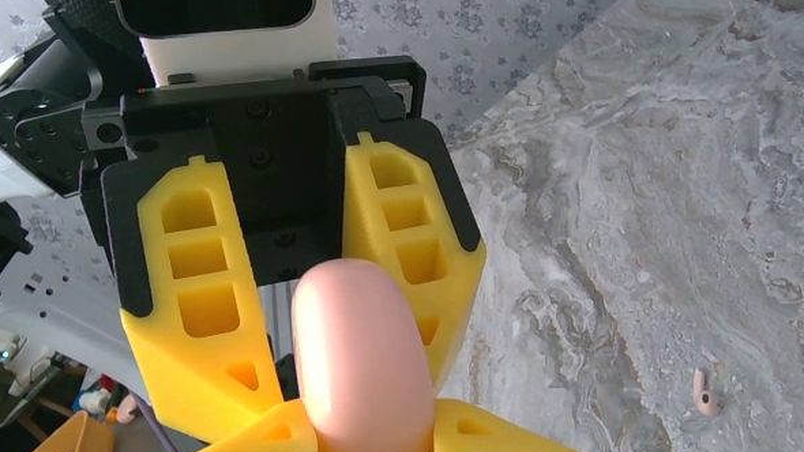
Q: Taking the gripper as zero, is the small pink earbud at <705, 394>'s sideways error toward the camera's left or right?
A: Right
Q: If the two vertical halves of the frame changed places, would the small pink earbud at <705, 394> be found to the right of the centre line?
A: No
